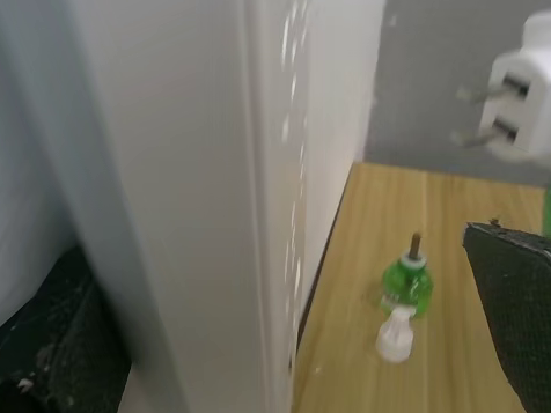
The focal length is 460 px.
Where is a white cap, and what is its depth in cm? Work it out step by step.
Location: (394, 343)
Opposite edges: (393, 361), (397, 306)
Size in the image = sqrt((397 - 393)^2 + (361 - 306)^2) = 55 px
Actual size: about 3.6 cm
Distance from the camera = focal length * actual size / size in the image = 460 * 3.6 / 55 = 30.1 cm
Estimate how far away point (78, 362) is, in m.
0.07
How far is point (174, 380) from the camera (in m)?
0.08
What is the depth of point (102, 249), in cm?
6.9
